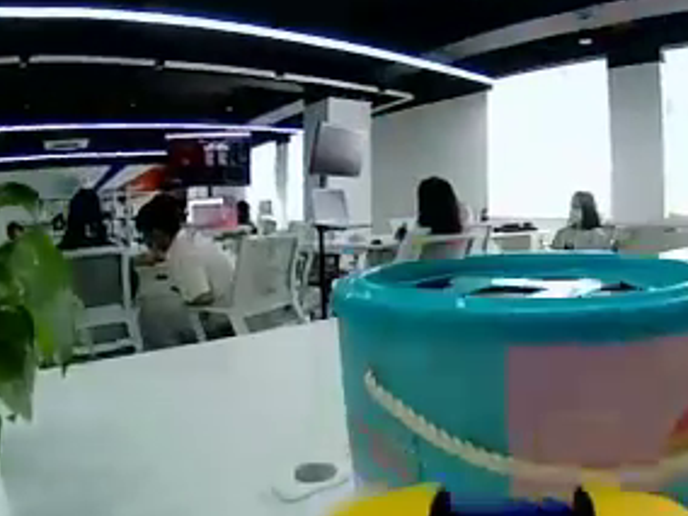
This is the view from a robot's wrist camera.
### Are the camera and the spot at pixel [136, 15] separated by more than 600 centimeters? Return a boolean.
False

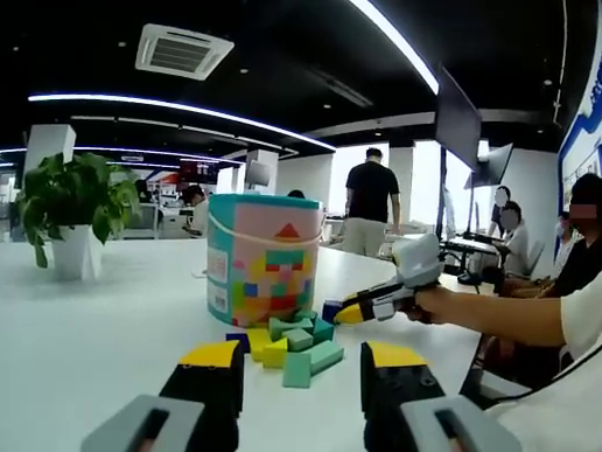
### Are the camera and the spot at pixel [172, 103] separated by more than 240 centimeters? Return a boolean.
True

